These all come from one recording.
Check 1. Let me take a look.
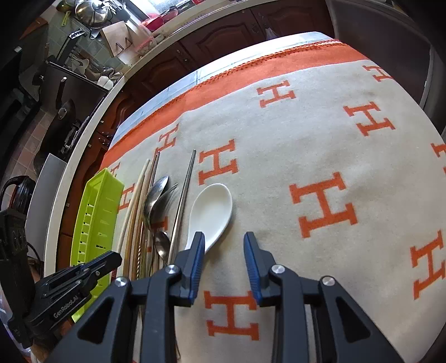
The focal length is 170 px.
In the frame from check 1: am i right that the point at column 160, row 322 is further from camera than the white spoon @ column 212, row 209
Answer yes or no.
No
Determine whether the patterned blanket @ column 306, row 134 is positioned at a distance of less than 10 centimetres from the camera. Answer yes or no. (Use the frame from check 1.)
No
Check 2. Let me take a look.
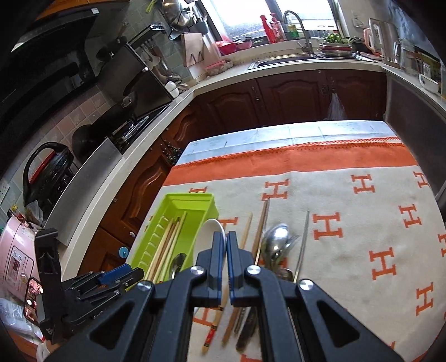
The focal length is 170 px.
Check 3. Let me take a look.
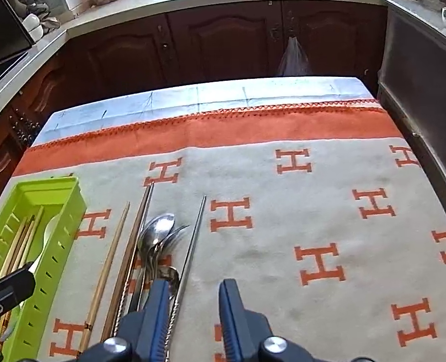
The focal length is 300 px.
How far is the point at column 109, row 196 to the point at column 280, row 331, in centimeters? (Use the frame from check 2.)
49.2
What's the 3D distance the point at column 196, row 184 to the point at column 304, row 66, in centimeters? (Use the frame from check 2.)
74.8
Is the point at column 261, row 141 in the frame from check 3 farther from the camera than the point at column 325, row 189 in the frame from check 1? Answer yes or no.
Yes
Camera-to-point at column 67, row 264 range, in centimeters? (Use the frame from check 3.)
30.8
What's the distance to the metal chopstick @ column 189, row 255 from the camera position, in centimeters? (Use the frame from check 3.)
30.1
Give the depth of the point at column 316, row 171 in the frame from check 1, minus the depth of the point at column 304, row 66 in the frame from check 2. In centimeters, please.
-45.0
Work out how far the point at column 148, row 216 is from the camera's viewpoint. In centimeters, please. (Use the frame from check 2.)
39.4
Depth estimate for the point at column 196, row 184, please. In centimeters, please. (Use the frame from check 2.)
40.0
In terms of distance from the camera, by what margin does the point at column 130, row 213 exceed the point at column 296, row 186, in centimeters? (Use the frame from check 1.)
6.7
